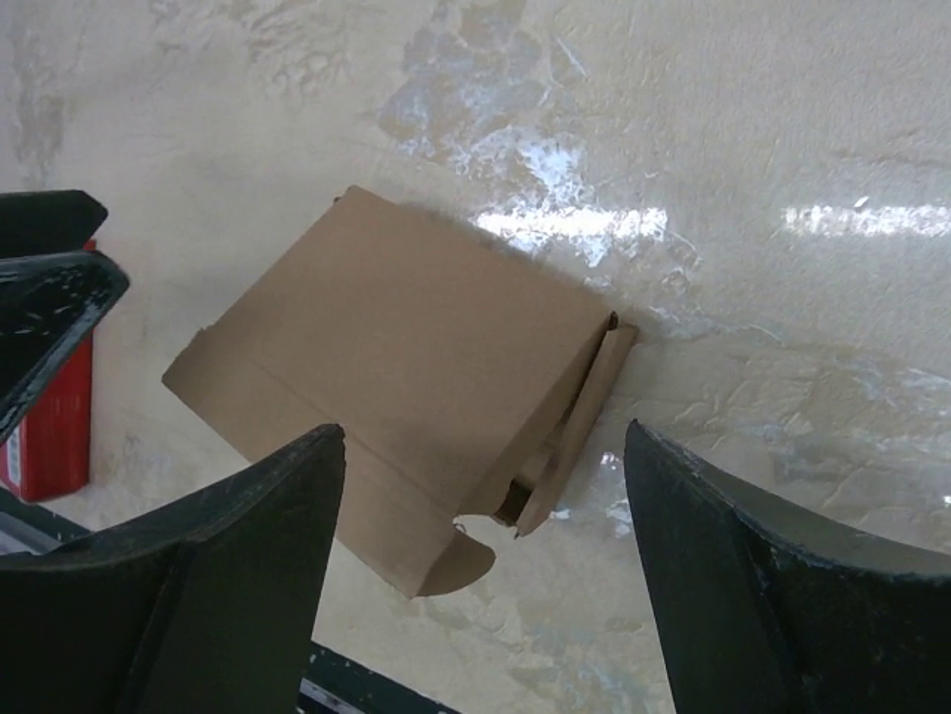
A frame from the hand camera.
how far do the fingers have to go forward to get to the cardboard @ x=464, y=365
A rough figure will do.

4 cm

